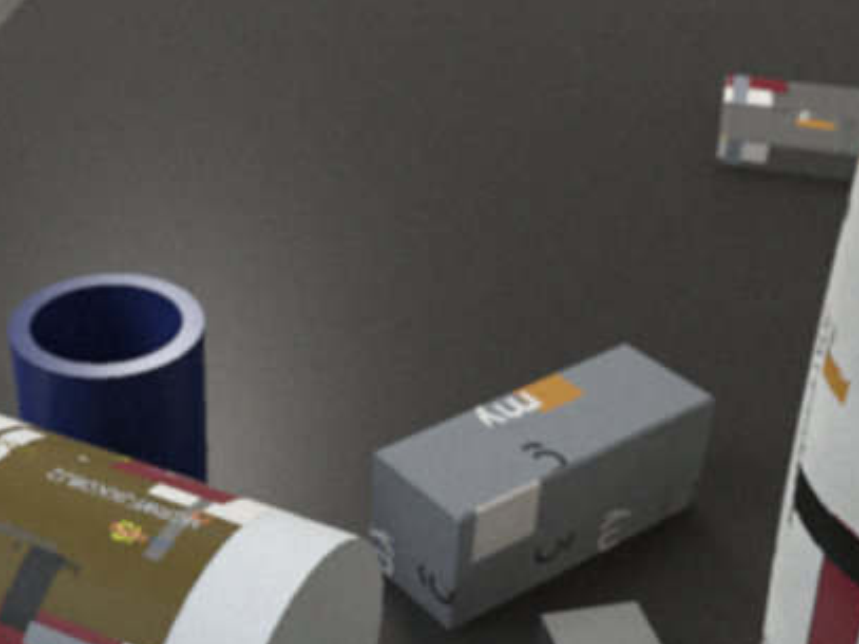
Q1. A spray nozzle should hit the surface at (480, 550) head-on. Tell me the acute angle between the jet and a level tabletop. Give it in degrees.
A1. 0

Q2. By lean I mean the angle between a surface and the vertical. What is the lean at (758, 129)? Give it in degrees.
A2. 89

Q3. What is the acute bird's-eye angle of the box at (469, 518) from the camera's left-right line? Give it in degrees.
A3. 40

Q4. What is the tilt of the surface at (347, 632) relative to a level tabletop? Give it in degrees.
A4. 90

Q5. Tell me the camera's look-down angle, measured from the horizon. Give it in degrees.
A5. 32

